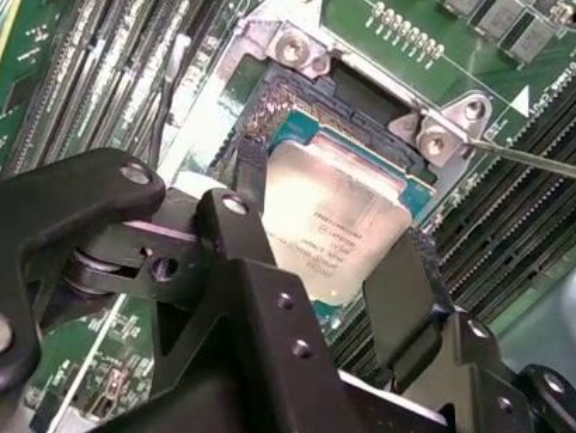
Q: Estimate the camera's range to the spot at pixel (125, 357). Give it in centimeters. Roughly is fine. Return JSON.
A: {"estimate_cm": 20}
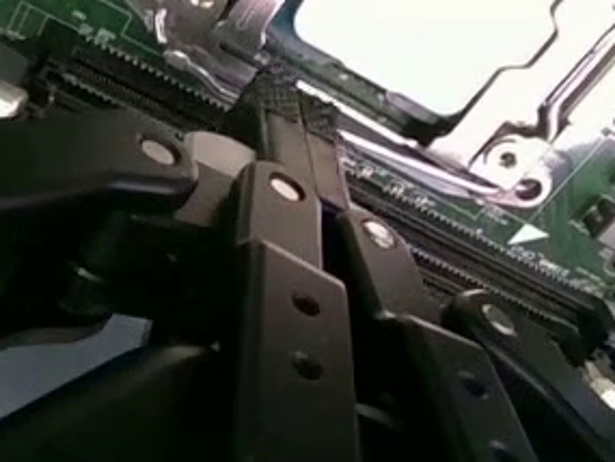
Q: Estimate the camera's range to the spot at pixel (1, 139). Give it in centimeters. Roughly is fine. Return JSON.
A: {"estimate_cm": 9}
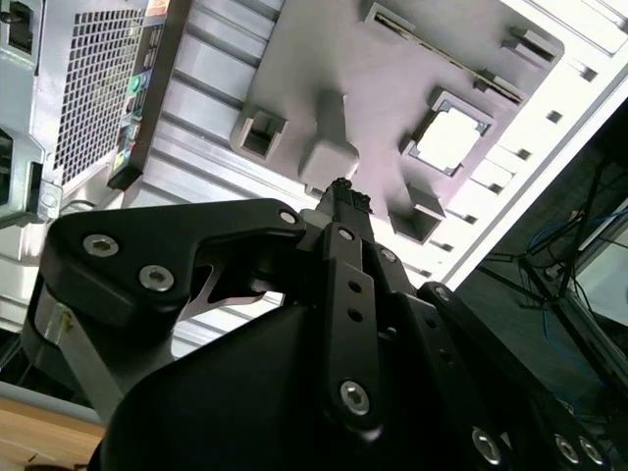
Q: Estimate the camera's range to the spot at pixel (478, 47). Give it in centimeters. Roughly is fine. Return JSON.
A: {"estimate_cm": 31}
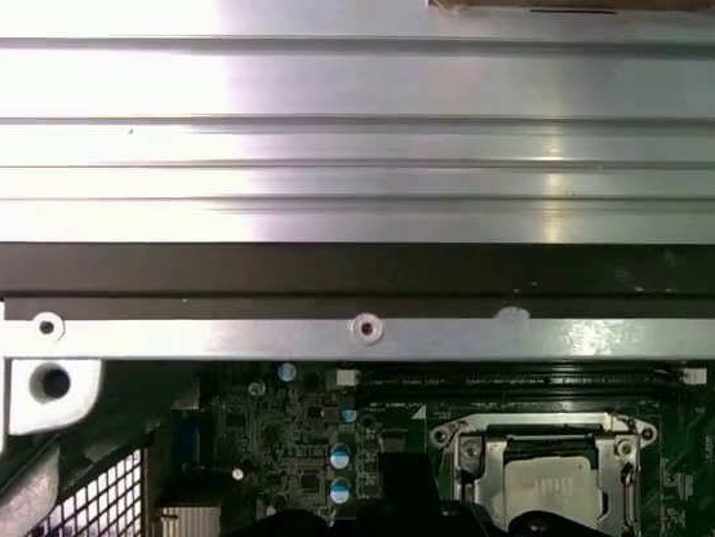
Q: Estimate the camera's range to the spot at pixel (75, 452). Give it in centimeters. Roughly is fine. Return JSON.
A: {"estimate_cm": 11}
